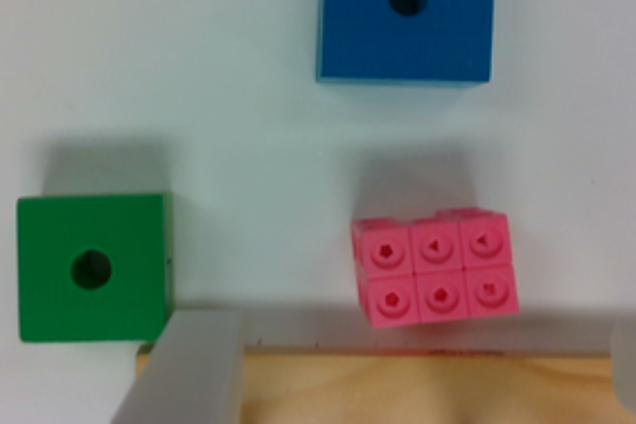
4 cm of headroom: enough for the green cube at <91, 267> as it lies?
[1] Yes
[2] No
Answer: 1
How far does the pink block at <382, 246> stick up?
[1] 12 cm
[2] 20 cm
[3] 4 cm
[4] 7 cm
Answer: 3
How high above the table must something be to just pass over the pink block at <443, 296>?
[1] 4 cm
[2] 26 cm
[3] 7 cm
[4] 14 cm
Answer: 1
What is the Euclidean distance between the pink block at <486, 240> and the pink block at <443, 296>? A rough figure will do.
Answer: 3 cm
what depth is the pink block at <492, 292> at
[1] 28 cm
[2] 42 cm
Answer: 1
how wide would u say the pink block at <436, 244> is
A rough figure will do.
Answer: 2 cm
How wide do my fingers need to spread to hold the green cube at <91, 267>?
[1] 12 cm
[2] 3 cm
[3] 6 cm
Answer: 3
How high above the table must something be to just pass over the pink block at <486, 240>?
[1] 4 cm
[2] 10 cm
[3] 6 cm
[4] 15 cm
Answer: 1
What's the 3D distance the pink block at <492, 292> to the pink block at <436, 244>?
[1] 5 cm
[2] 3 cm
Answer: 2
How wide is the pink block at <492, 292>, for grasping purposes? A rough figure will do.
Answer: 2 cm
